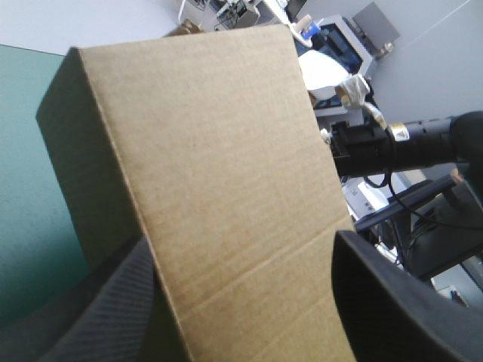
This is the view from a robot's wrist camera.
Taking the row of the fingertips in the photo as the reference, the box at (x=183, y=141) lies above it.
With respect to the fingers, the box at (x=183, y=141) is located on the left.
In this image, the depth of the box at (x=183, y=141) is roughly 13 cm.
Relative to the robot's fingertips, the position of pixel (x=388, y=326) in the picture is lower.
